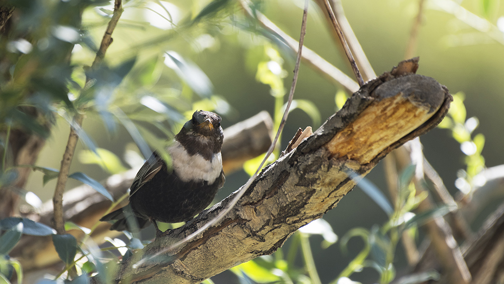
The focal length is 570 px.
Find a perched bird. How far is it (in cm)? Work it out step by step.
Position in the image: (178, 179)
Opposite edges: (119, 230), (221, 127)
Span in pixels = sqrt((221 - 119)**2 + (230 - 127)**2) = 145 px
Physical span ~ 18.8 cm
Depth = focal length * physical span / span in pixels = 570 * 18.8 / 145 = 73.9 cm
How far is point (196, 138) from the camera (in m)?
0.749
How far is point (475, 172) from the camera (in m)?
0.915
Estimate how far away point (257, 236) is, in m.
0.539
